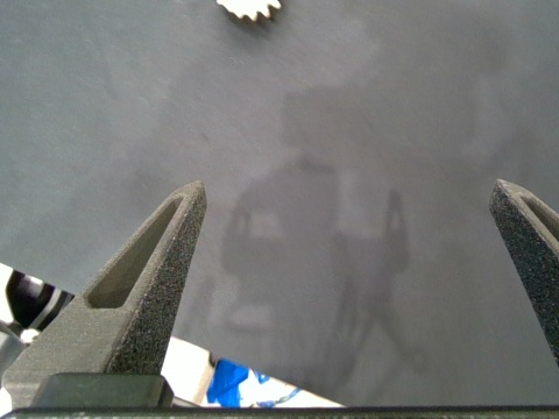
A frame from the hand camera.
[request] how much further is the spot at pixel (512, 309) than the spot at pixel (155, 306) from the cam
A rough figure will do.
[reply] 18 cm
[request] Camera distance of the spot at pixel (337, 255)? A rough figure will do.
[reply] 27 cm
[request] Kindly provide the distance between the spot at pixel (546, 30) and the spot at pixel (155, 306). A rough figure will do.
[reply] 30 cm
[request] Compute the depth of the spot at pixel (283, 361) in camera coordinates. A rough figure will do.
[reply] 28 cm
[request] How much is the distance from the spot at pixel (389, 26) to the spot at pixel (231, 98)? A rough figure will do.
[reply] 12 cm
